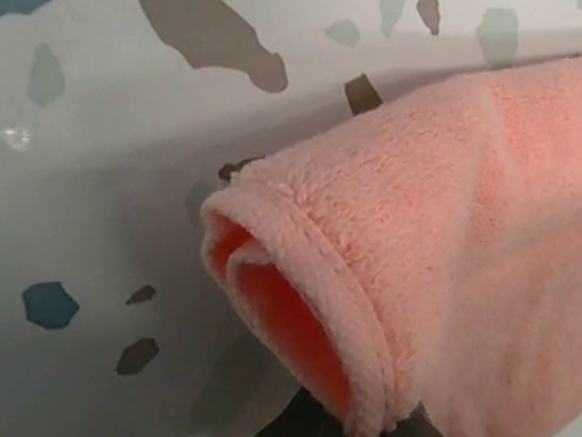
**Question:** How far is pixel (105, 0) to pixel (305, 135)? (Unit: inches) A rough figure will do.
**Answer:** 2 inches

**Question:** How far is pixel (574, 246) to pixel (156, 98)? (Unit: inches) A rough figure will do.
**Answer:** 5 inches

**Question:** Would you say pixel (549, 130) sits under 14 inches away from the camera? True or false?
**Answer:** true

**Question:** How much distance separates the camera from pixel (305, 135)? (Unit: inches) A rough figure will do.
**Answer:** 5 inches

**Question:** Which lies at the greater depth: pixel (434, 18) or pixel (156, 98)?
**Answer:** pixel (434, 18)

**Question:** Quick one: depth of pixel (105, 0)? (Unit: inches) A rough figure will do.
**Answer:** 4 inches

